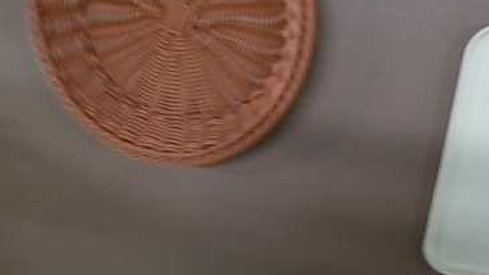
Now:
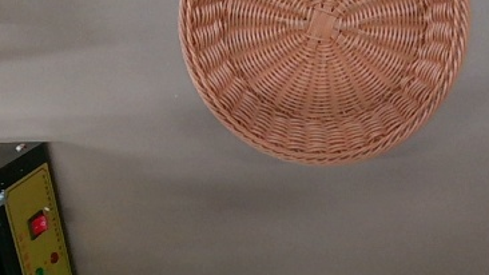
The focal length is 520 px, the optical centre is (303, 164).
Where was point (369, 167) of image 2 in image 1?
[213, 179]
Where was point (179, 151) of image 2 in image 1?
[30, 117]
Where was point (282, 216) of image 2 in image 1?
[120, 210]
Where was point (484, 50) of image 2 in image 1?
[345, 81]
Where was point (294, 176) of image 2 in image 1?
[137, 170]
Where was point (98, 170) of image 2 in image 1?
out of view
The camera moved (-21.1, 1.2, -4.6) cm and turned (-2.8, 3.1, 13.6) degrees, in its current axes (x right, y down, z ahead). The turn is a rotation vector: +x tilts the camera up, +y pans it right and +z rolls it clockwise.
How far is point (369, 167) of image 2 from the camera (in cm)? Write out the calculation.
Match in image 1: (213, 179)
Lens distortion: small
Corrected for the turn = (213, 179) rotated by (2.8, -3.1, -13.6) degrees = (187, 178)
Parallax in x = 187 − 369 = -182 px
Pixels from centre = 187 − 303 = -116 px
Depth = (focal length × move right − pixels from centre × move ahead) ÷ parallax = (520 × (-21.1) − (-116) × (-4.6)) ÷ (-182) = (-10972 − 533.6) ÷ (-182) = -11505.6 ÷ (-182) = 63.2 cm
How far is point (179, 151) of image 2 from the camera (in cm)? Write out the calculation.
Match in image 1: (30, 117)
Lens distortion: small
Corrected for the turn = (30, 117) rotated by (2.8, -3.1, -13.6) degrees = (-14, 161)
Parallax in x = -14 − 179 = -193 px
Pixels from centre = -14 − 303 = -317 px
Depth = (focal length × move right − pixels from centre × move ahead) ÷ parallax = (520 × (-21.1) − (-317) × (-4.6)) ÷ (-193) = (-10972 − 1458.2) ÷ (-193) = -12430.2 ÷ (-193) = 64.4 cm
